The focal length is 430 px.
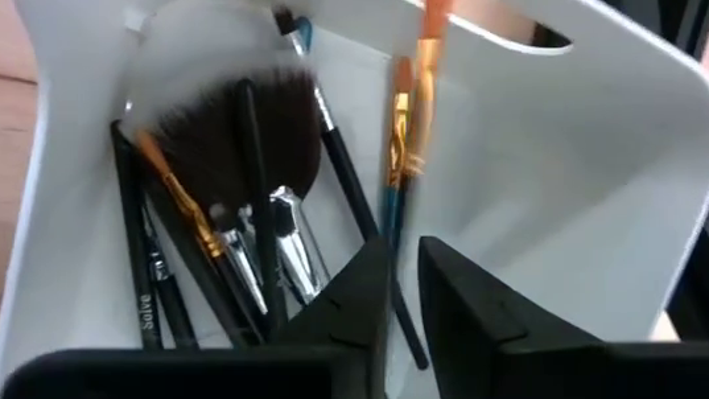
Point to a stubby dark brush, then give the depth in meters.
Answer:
(236, 131), 0.116 meters

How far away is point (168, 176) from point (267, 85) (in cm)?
3.5

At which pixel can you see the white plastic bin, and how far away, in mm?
(585, 179), 124 mm

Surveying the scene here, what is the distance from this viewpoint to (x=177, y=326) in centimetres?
13.5

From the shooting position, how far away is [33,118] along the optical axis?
0.392 ft

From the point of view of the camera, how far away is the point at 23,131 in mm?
120

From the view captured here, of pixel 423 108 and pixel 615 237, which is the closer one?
pixel 615 237

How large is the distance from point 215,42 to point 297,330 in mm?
96

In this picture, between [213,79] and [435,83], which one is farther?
[435,83]

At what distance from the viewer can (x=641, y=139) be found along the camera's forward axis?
4.29 inches

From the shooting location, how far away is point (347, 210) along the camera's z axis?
0.155 meters

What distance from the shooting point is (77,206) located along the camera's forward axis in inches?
4.32

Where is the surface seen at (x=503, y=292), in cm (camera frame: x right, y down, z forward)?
(2.6, 1.6, 7.3)

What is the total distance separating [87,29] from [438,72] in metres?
0.101

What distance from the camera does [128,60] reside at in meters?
0.116

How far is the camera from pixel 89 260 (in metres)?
0.130

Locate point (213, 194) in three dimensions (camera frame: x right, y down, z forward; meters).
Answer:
(-0.038, -0.001, 0.119)

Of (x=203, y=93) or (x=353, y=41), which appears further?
(x=353, y=41)

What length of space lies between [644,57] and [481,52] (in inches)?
1.59
